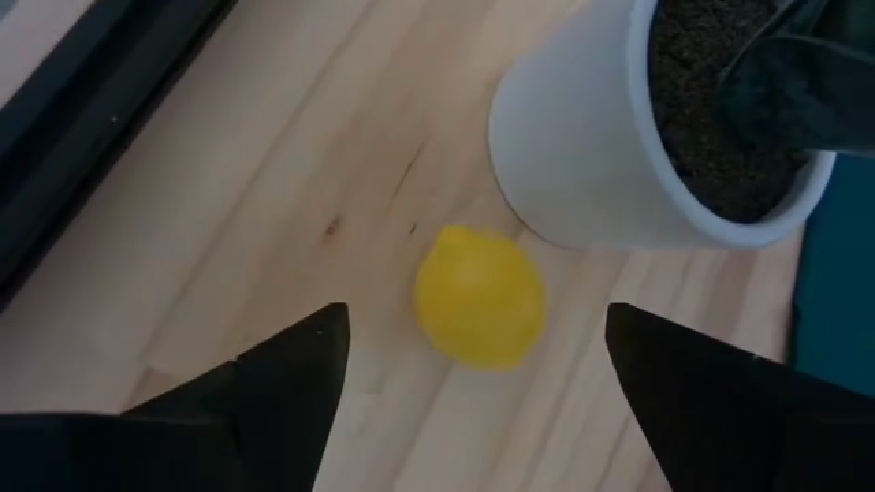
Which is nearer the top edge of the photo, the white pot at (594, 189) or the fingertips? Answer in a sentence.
The white pot at (594, 189) is closer to the top edge than the fingertips.
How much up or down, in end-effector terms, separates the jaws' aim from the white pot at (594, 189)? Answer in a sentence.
The white pot is 2.6cm up.
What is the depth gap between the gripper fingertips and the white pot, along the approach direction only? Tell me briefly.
Looks like 4.2cm.
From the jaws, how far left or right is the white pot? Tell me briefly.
3.8cm to the right or so.
